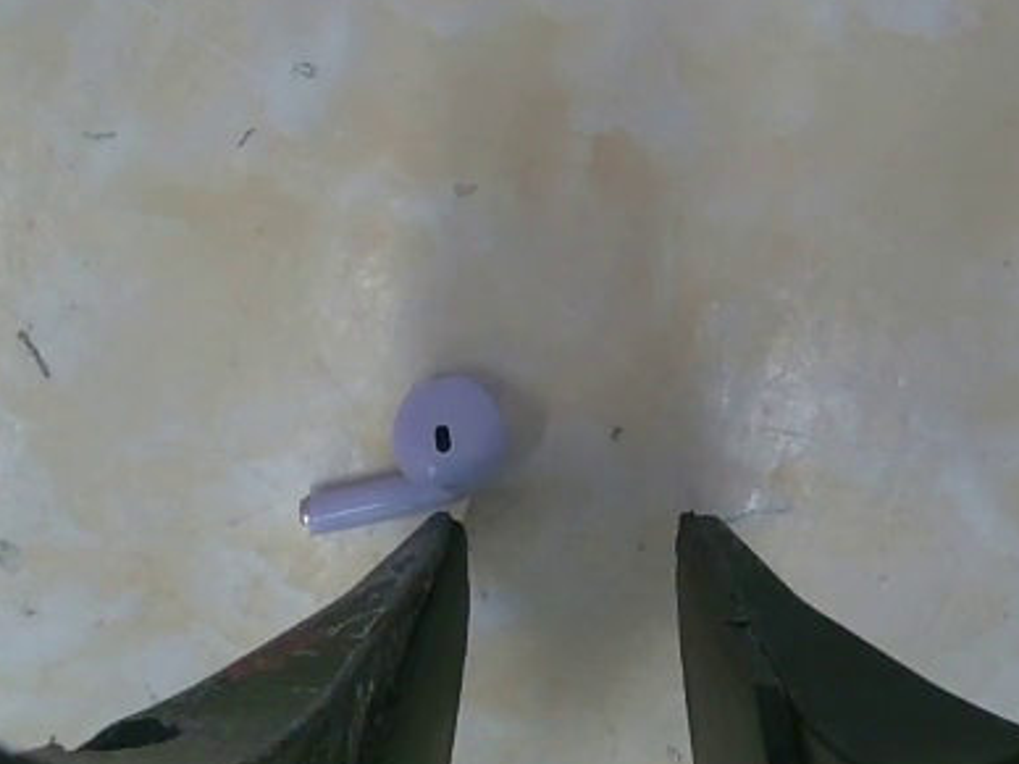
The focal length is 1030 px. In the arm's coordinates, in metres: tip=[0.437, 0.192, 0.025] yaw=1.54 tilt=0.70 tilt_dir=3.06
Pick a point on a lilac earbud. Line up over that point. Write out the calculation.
Lilac earbud: at (450, 424)
Going straight down, the gripper lands at: (577, 520)
Offset right in the image ≈ -0.017 m
Offset up in the image ≈ 0.015 m
Image right, in the arm's axes = (cos(yaw), sin(yaw)) = (cos(1.54), sin(1.54)) = (0.031, 1.000)
Image up, in the arm's axes = (-sin(yaw), cos(yaw)) = (-1.000, 0.031)
Move = offset right × image right + offset up × image up = -0.017 × (0.031, 1.000) + 0.015 × (-1.000, 0.031) = (-0.016, -0.017) m
New position = tip + move = (0.437, 0.192) + (-0.016, -0.017) = (0.421, 0.175) m
Distance to move = √((-0.016)² + (-0.017)²) = 0.023 m
Lined up before the move (within 0.02 m)? 0.023 ≥ 0.02, so no
